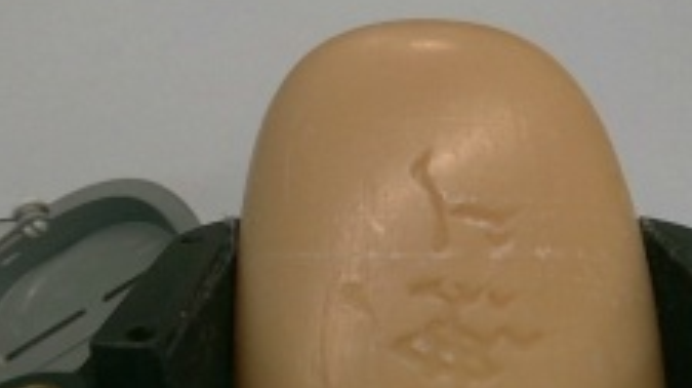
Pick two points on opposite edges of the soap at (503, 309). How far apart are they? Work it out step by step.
Real size: about 5.3 cm
Edge pixels: (238, 309), (653, 309)
Apparent size = 653 - 238 = 415 px
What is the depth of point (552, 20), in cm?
32.6
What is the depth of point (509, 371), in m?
0.08
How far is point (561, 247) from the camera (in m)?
0.08
